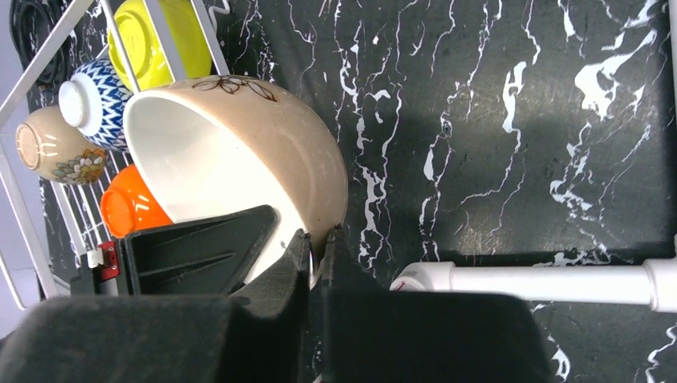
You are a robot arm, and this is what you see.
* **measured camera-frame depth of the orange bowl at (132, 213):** 14.5 inches
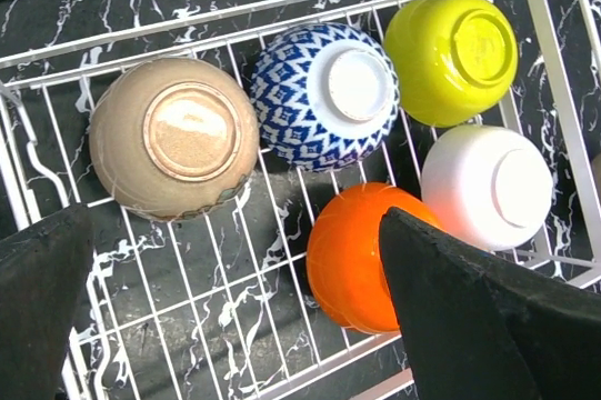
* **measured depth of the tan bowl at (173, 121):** 10.8 inches
